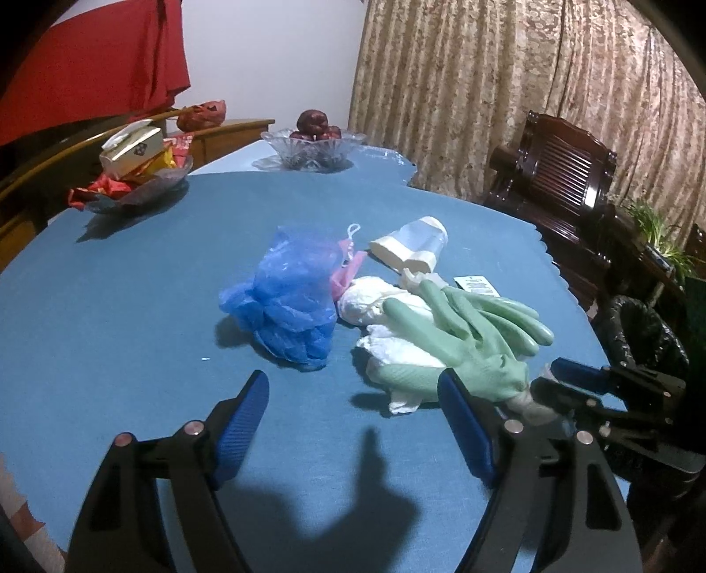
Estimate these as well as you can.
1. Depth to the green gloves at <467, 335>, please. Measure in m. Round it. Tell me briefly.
0.19 meters or so.
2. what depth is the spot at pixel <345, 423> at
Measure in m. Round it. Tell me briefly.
About 0.17 meters from the camera.
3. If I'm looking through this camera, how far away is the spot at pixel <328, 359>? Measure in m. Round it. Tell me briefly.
The spot at pixel <328, 359> sits about 0.21 meters away.
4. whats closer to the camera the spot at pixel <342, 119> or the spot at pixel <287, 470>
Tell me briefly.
Should be the spot at pixel <287, 470>.
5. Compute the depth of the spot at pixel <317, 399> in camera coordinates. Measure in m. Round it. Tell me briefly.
0.18 meters.
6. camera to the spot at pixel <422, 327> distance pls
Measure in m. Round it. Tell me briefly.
Approximately 0.18 meters.
